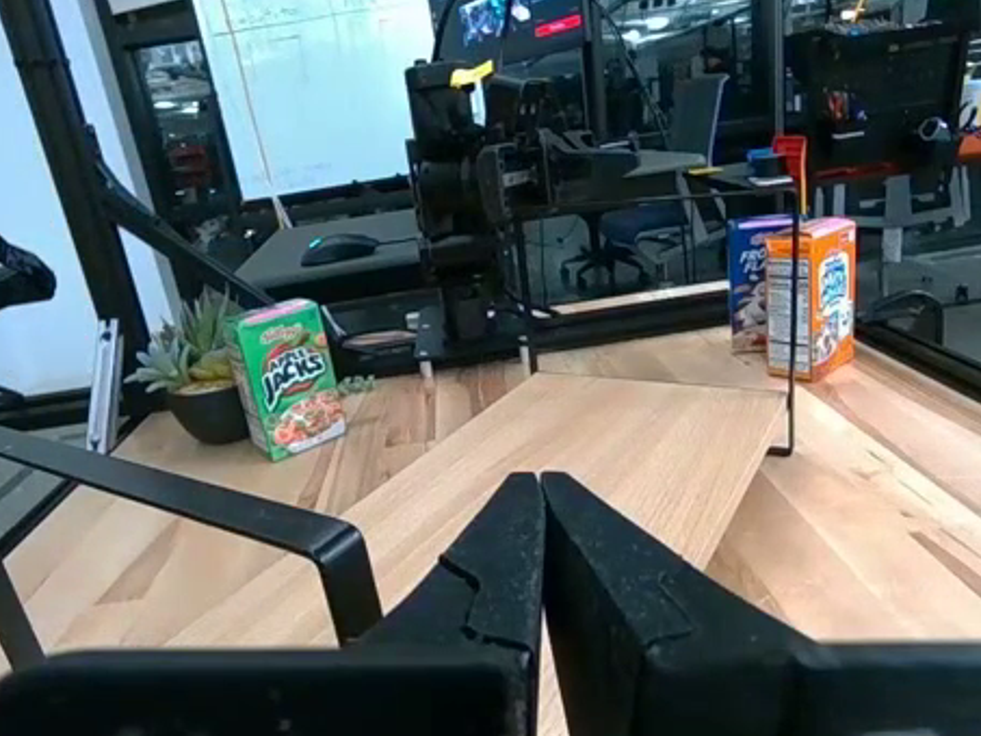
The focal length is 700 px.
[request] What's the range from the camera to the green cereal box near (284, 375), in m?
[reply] 0.593 metres
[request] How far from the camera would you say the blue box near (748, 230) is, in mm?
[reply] 640 millimetres
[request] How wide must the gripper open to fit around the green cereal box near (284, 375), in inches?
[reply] 3.1 inches
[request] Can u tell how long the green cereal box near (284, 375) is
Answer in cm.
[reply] 12.7 centimetres
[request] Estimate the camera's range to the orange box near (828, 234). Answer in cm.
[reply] 56.1 centimetres
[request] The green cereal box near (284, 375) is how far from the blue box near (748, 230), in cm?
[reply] 43.3 centimetres
